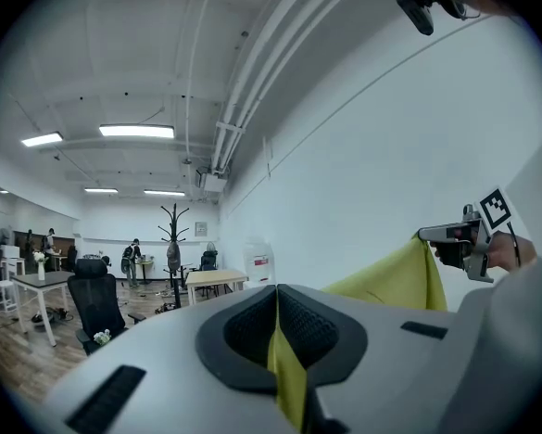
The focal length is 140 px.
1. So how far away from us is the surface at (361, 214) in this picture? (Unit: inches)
28
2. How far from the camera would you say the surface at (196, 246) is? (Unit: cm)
454
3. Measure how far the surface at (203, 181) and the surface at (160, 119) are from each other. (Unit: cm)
165
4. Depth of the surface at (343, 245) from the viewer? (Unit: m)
0.80
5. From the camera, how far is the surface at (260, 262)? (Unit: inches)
58
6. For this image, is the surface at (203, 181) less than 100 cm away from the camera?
No
